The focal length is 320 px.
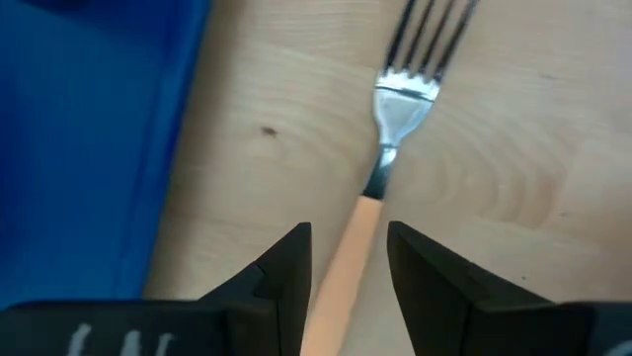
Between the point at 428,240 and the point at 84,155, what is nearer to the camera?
the point at 428,240

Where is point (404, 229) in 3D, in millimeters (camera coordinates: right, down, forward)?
(27, 15, 98)

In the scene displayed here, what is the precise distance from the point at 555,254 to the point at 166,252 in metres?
0.172

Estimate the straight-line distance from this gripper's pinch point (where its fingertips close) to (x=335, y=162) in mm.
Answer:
36

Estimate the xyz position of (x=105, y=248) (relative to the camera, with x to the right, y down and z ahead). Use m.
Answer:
(-0.096, 0.031, 0.143)

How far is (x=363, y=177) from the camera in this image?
0.135 meters

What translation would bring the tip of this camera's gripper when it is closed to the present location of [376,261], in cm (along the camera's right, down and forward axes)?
(1.6, 1.7, 3.2)

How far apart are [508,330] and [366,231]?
0.299ft

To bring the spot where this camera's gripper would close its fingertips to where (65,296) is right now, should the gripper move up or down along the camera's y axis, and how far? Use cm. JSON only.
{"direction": "down", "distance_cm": 3.6}

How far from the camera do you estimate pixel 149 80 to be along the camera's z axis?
0.130 metres

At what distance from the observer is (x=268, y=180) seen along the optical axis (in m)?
0.137

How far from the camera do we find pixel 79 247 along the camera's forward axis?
144mm

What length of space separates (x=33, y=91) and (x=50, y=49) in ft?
0.063

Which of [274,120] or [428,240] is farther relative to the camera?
[274,120]

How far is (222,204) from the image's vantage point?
0.140 meters

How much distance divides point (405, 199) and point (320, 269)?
0.160ft

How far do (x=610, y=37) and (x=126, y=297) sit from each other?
0.752 feet

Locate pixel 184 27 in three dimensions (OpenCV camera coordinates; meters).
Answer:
(-0.052, -0.060, 0.125)

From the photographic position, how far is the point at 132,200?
13.9cm

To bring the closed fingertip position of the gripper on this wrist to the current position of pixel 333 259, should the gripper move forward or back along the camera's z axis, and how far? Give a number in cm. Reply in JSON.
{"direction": "forward", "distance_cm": 3.4}

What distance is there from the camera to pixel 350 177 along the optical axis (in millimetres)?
136

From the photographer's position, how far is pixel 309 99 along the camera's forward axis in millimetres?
131

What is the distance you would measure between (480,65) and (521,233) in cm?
7.3

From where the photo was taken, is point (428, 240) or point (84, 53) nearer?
point (428, 240)

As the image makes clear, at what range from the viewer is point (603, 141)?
0.424 feet
